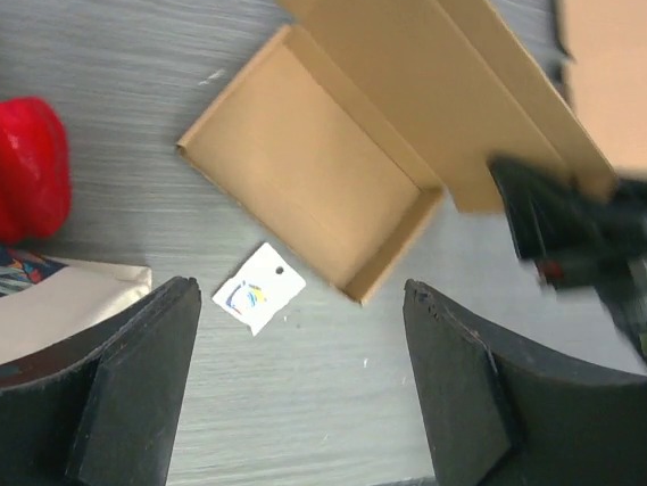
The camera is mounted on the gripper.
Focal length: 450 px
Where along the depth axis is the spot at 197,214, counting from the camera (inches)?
14.3 inches.
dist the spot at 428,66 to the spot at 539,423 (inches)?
10.6 inches.
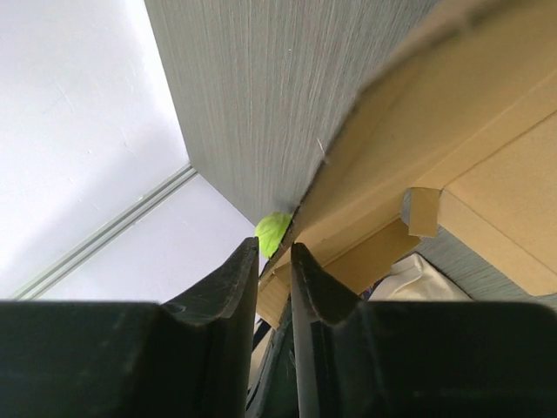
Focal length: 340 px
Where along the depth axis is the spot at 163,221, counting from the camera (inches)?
33.6 inches.
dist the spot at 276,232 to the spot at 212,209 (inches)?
15.6 inches.
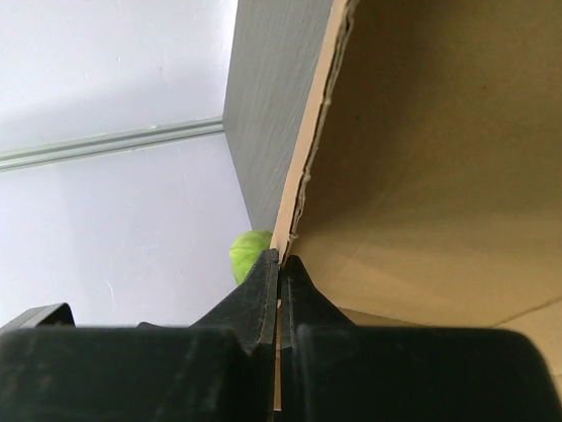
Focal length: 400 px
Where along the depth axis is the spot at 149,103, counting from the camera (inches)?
30.1 inches.
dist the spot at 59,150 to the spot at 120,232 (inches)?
8.1 inches.
